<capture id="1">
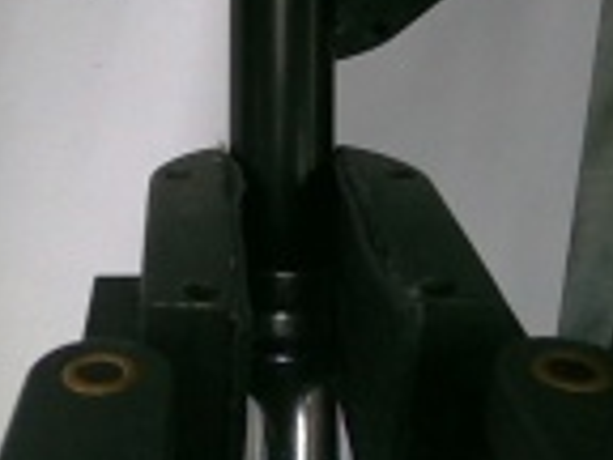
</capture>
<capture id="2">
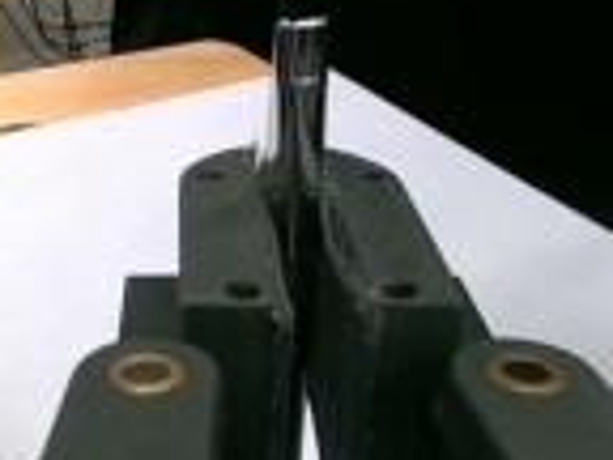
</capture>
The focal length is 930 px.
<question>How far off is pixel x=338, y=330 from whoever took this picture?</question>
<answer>about 3.4 inches</answer>
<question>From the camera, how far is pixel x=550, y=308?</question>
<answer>about 19.8 inches</answer>
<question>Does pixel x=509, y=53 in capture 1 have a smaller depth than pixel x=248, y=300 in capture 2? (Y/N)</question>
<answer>N</answer>
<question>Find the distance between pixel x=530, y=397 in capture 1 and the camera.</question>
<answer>about 2.7 inches</answer>
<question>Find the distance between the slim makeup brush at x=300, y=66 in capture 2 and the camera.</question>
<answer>about 3.7 inches</answer>
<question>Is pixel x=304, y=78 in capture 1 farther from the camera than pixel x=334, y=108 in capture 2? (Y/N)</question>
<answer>N</answer>
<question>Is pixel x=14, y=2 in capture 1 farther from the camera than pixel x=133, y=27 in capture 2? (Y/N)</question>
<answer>N</answer>
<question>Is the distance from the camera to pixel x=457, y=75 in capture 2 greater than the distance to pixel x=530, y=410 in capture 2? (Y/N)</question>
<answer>Y</answer>
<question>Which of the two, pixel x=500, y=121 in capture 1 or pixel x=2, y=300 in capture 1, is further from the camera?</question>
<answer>pixel x=500, y=121 in capture 1</answer>
